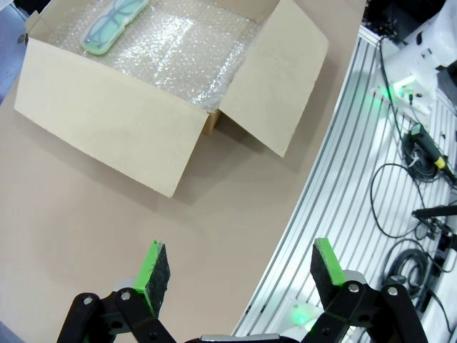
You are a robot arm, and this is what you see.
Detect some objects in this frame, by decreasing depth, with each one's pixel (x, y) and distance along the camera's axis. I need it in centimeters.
1. clear bubble wrap: [191, 51]; 41.2 cm
2. open cardboard box: [137, 128]; 32.2 cm

